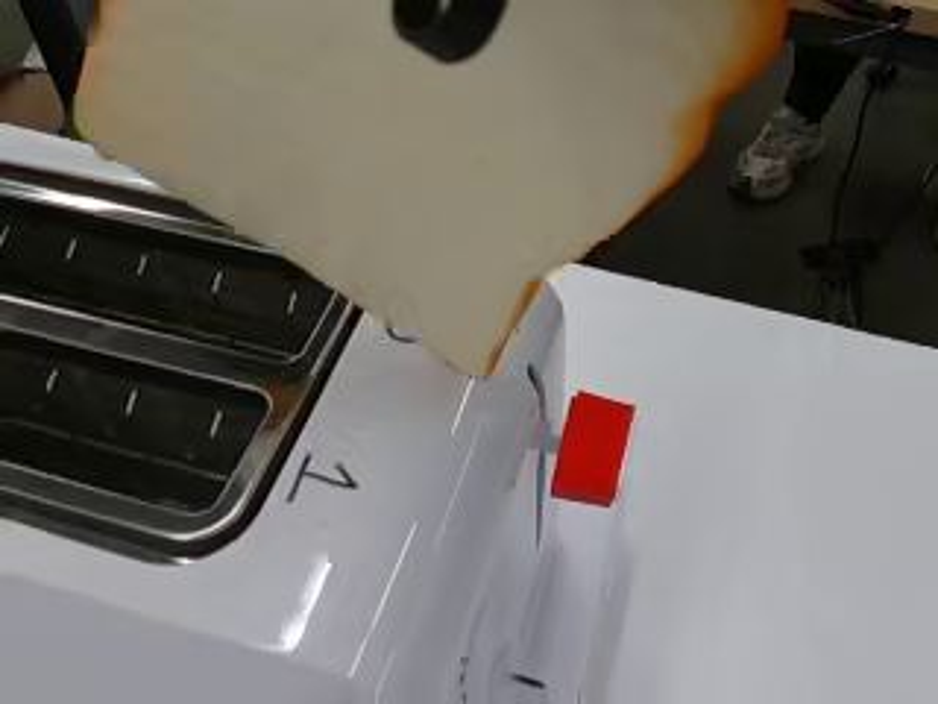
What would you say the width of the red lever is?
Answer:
1.9 centimetres
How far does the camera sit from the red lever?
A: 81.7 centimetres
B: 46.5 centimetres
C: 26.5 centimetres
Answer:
C
